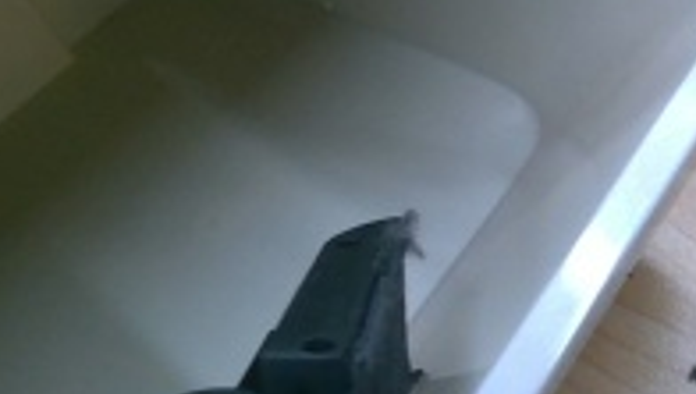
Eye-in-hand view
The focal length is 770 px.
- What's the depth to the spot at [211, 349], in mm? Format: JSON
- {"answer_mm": 171}
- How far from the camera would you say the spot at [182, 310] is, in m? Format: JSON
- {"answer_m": 0.178}
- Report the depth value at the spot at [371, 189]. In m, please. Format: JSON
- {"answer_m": 0.184}
